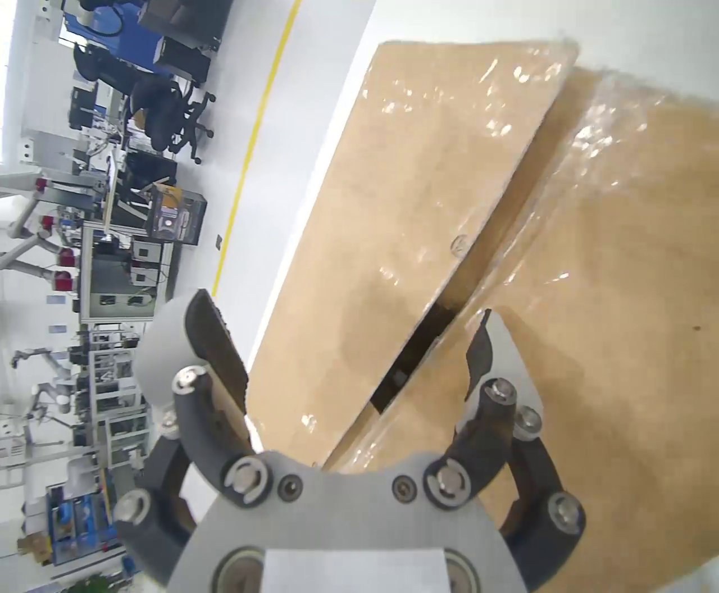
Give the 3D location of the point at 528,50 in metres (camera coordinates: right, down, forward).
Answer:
(0.072, -0.100, 0.099)

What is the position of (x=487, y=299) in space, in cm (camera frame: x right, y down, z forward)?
(6.1, 0.0, 11.7)

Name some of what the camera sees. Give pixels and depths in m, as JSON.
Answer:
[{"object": "box", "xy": [427, 185], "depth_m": 0.127}]

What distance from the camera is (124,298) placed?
282.3cm

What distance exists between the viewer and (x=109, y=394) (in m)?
3.60

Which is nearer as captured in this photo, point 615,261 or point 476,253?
point 615,261

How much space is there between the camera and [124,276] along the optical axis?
9.372 ft

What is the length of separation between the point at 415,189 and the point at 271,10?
2.64 m

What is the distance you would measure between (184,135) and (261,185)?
4.739 ft

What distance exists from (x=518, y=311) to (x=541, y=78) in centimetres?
9.0

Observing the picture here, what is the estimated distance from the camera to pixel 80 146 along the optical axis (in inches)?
137.60

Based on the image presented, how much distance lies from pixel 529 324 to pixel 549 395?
27 mm

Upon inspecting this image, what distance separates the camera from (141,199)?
99.01 inches

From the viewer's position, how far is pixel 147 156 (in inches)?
114.14

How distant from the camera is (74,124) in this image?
3272 mm

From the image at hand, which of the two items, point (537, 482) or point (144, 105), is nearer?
point (537, 482)

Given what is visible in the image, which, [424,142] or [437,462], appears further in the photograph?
[424,142]

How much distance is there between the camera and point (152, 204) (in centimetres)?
222.2
